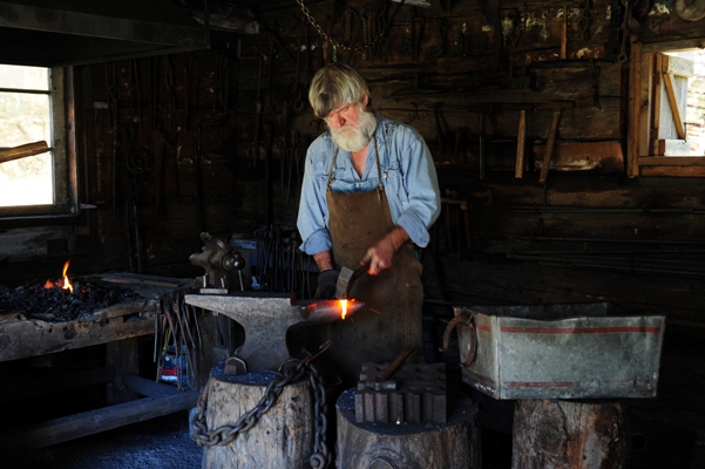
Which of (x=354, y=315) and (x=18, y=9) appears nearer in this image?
(x=18, y=9)

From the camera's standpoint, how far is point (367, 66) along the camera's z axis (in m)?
5.71

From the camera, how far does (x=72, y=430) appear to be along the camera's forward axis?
13.3 feet

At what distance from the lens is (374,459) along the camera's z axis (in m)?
2.80

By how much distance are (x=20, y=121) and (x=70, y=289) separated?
1584 millimetres

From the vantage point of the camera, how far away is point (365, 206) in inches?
142

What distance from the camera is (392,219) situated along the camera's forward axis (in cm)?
355

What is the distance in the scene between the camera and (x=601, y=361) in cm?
276

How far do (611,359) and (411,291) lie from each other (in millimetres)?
1131

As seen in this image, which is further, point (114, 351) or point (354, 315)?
point (114, 351)

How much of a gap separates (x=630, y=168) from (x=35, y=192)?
3.86 metres

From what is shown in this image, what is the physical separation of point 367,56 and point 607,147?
192 cm

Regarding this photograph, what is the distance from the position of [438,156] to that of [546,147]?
820mm

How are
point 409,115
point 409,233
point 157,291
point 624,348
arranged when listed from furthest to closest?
1. point 409,115
2. point 157,291
3. point 409,233
4. point 624,348

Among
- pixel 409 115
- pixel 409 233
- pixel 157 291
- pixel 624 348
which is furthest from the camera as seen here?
pixel 409 115

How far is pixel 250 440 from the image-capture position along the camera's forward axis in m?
3.13

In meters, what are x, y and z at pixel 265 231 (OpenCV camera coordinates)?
(-0.63, -0.02, 5.72)

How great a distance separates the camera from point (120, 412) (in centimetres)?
422

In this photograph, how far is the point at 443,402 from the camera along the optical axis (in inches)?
113

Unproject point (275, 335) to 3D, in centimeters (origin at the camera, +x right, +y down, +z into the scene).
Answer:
(-32, 42, 327)

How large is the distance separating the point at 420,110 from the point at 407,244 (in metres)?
2.03

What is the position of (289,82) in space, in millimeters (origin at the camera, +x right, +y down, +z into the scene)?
(-508, -1219, 6293)

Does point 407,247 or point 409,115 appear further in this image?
point 409,115
